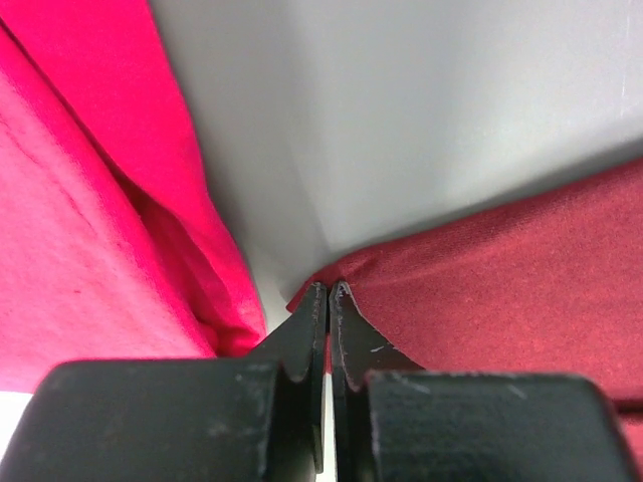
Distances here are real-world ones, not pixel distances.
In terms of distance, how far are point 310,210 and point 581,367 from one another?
11.9cm

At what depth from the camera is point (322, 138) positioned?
0.112m

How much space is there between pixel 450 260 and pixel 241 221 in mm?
72

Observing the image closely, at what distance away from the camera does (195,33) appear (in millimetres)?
99

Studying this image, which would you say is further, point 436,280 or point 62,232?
point 436,280

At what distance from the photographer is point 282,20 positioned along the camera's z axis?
0.094 meters

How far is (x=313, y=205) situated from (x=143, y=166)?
51 millimetres

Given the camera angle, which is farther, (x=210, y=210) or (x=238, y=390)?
(x=210, y=210)

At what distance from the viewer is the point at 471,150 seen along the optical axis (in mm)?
106

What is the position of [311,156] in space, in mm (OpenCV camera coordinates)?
(-4, -25, 116)

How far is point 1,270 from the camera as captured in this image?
0.418 ft

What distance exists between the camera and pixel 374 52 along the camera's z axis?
95 millimetres

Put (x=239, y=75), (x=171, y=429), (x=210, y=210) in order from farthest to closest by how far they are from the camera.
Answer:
(x=210, y=210) → (x=239, y=75) → (x=171, y=429)

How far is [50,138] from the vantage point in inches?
3.81

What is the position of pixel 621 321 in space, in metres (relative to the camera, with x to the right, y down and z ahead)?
(0.102, 0.028, 0.134)

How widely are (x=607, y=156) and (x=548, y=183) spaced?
0.049 feet

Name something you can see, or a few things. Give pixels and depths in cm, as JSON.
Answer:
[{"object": "crimson shirt", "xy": [80, 251], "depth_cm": 11.8}]

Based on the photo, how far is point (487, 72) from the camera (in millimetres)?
94
